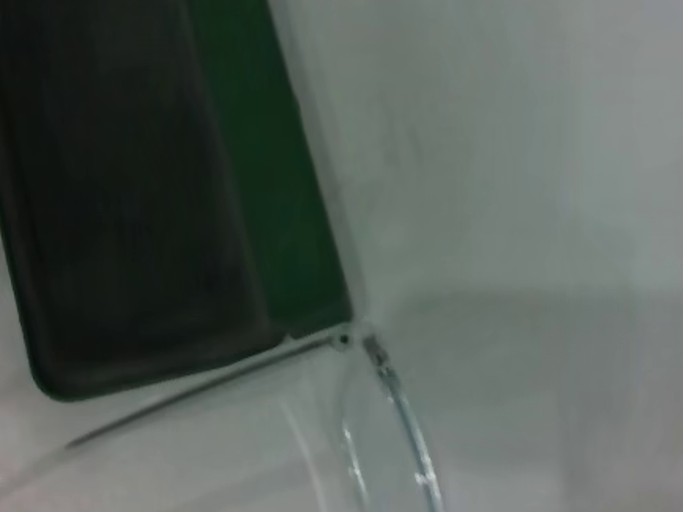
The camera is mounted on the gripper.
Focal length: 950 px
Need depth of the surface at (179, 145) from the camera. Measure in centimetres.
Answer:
28.6 centimetres
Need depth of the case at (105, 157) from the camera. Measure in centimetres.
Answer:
28.1 centimetres
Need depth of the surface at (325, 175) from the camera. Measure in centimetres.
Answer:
30.6 centimetres
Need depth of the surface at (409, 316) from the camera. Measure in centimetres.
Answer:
30.2 centimetres
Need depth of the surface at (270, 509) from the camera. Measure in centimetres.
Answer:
27.5 centimetres
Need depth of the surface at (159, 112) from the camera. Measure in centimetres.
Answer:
28.7 centimetres
